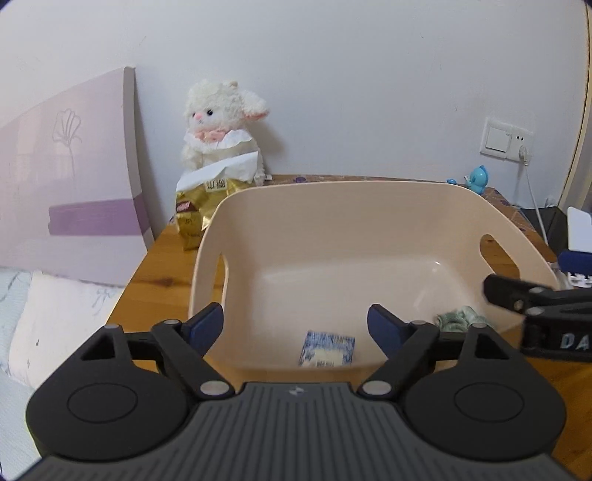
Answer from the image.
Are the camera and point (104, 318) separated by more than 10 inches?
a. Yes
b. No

a

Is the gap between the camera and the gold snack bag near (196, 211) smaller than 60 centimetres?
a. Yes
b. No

a

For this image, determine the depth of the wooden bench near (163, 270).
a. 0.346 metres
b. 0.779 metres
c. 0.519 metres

a

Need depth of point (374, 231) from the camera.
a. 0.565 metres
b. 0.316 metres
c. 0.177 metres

b

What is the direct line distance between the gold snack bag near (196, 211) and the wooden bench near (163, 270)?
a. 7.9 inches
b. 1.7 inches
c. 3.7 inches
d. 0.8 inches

c

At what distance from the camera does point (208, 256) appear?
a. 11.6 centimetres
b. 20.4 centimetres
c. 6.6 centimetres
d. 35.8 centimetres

b

